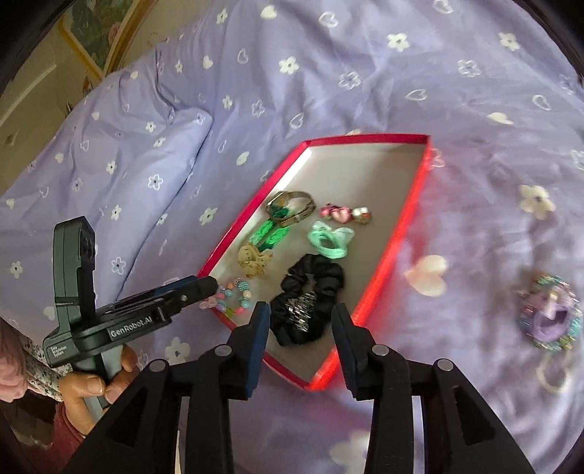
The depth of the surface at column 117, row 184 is 51.7 cm.
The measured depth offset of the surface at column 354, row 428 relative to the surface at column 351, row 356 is 3.0 cm.
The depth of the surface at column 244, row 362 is 7.5 cm.
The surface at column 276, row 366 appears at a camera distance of 15.7 cm.
